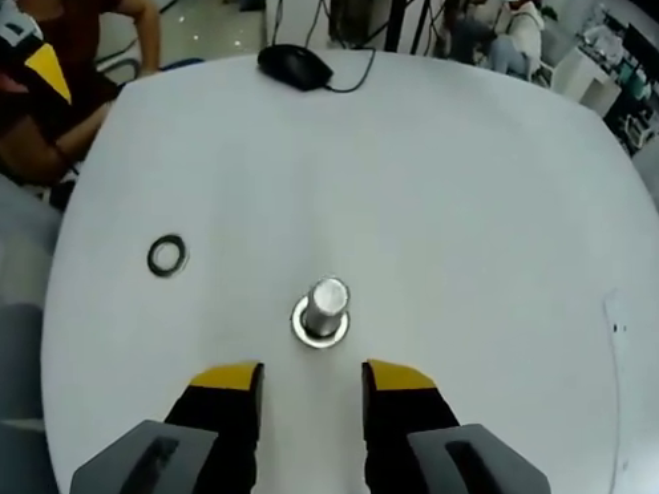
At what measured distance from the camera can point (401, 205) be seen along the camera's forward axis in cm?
23.1

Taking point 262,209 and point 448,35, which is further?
point 448,35

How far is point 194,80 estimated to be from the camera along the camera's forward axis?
0.997 feet

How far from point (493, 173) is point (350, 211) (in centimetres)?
17.8

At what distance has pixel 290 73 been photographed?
28.9 cm

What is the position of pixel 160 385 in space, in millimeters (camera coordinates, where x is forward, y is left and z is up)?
(148, 112, -95)

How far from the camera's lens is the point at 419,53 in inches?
62.07

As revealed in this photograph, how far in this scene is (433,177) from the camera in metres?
0.250

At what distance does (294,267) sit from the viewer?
0.197 meters

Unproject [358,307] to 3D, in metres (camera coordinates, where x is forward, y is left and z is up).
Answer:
(0.188, -0.020, -0.041)

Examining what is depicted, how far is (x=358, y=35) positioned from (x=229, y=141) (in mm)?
2394

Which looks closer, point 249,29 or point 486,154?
point 486,154

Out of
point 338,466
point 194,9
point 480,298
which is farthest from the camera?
point 194,9

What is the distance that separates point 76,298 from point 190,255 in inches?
4.67

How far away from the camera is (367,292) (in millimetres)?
194

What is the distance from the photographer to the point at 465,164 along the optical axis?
0.265 m

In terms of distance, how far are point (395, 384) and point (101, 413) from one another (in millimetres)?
206

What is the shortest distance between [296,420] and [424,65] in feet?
1.593

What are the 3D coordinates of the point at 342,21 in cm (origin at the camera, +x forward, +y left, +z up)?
(181.7, -15.7, 188.7)

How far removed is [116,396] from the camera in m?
0.137

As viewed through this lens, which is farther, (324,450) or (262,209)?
(262,209)

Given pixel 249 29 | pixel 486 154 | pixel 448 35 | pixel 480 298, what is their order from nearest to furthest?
pixel 480 298
pixel 486 154
pixel 448 35
pixel 249 29

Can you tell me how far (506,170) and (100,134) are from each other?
1.648ft
